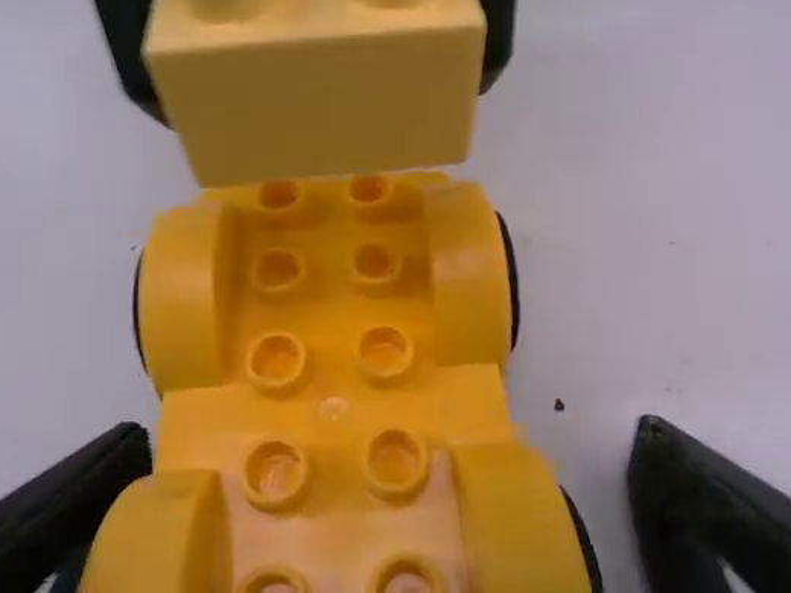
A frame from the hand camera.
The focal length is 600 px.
> Looking at this photo, what's the depth of the yellow block @ (314, 46)? A rough figure will do.
2 inches
